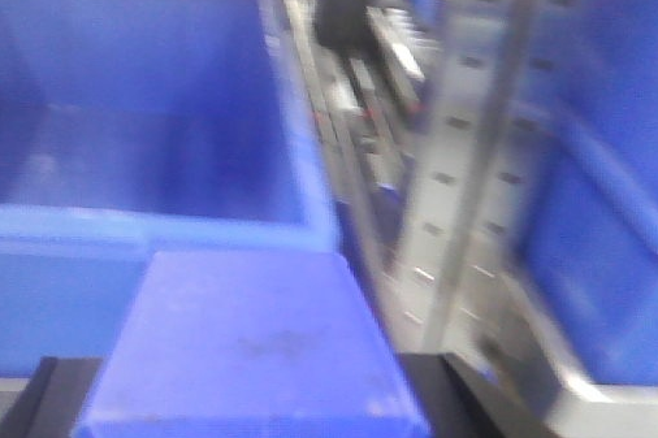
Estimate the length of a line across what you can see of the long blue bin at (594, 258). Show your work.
Real span ≈ 18.7 cm
Edges: (594, 134), (594, 378)
Apparent span = 378 − 134 = 244 px
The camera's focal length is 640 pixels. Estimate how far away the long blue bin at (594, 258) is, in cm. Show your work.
Distance = focal length × real span ÷ apparent span = 640 × 18.7 ÷ 244 = 49.0 cm
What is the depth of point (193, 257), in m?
0.108
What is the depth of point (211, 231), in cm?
38.8
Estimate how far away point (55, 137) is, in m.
0.755
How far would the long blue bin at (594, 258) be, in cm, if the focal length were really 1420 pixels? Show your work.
Distance = focal length × real span ÷ apparent span = 1420 × 18.7 ÷ 244 = 108.8 cm
